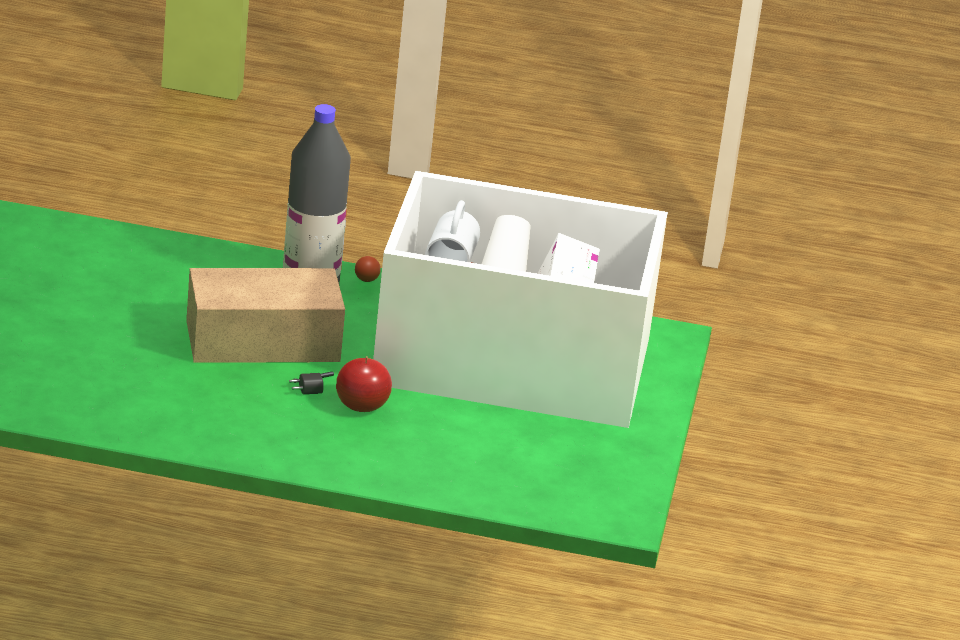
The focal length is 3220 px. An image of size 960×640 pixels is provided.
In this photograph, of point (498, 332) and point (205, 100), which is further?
point (205, 100)

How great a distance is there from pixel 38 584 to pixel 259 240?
1231 millimetres

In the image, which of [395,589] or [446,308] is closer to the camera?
[446,308]

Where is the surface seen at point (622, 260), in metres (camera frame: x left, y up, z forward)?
(-0.212, 0.089, 4.797)

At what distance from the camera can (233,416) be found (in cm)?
456.9

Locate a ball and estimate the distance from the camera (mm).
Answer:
(367, 269), 4909 mm

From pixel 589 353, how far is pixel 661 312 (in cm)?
159.9

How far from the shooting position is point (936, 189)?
6.741m

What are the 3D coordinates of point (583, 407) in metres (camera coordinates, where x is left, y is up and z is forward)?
(-0.149, -0.126, 4.643)

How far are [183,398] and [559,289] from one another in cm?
56.0

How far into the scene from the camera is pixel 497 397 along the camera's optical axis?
4658 mm

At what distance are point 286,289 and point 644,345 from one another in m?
0.532

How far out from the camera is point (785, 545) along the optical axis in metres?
5.536

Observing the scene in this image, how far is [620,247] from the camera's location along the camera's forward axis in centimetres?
478.6

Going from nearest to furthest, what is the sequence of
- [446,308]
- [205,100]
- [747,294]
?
[446,308], [747,294], [205,100]

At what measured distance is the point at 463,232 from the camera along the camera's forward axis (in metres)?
4.700

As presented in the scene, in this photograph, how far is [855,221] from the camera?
6582mm

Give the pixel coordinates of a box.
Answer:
(265,315)

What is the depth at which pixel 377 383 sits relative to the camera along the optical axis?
180.05 inches
